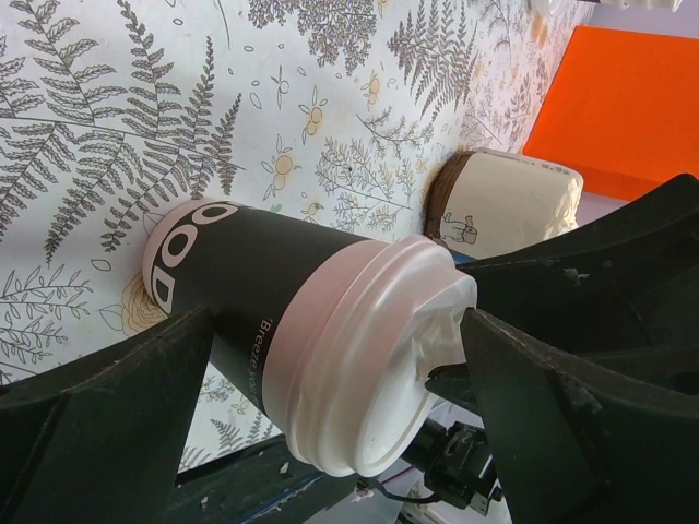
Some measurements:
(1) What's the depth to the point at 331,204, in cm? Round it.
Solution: Estimated at 29 centimetres.
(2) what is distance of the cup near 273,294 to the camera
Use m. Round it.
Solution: Estimated at 0.14 metres.
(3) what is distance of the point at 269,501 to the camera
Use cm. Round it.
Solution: The depth is 37 centimetres.
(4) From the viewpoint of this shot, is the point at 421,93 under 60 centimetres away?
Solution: yes
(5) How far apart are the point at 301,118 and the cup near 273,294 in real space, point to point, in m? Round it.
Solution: Close to 0.14 metres.
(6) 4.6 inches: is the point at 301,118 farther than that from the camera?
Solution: yes
